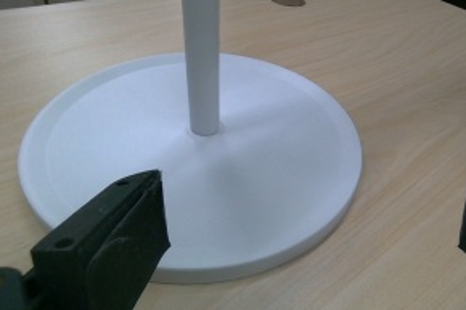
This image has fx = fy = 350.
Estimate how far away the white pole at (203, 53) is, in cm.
18.6
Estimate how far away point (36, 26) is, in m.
0.326
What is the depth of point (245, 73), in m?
0.287
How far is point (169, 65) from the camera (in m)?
0.282
